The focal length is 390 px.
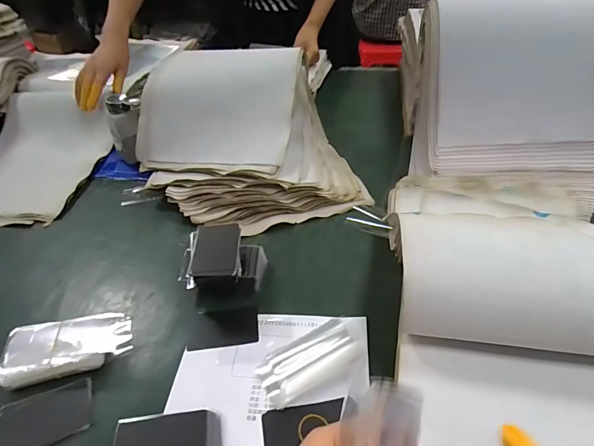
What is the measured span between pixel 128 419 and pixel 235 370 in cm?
11.2

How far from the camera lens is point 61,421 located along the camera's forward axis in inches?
15.62

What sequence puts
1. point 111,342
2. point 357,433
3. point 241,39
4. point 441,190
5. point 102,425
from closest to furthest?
point 357,433 < point 102,425 < point 111,342 < point 441,190 < point 241,39

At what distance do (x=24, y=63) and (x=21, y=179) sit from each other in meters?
0.35

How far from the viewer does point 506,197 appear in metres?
0.58

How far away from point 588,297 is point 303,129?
50.9 cm

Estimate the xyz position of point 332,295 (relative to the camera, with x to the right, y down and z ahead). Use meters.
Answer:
(0.046, 0.093, 0.503)

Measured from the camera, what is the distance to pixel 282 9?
1041 mm

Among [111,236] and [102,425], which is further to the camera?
[111,236]

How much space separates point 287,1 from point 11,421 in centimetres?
104.5

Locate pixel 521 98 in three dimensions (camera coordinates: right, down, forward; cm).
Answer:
(34.9, -19.3, 60.8)

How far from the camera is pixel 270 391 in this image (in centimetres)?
40.9

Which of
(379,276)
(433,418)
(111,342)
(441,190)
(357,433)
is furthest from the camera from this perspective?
(441,190)

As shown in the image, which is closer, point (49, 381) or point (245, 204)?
point (49, 381)

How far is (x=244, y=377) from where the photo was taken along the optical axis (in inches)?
16.70

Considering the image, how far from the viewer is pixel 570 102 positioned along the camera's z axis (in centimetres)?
58.9

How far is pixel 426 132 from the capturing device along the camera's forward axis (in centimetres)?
66.7

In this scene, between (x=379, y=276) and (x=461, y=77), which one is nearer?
(x=379, y=276)

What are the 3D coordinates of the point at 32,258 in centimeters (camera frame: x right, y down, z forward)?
(-39.1, 5.3, 57.9)

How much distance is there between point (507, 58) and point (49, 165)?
35.60 inches

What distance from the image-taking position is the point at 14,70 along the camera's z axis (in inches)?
36.50

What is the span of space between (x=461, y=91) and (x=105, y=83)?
0.69 meters

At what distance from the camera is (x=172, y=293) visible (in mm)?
519
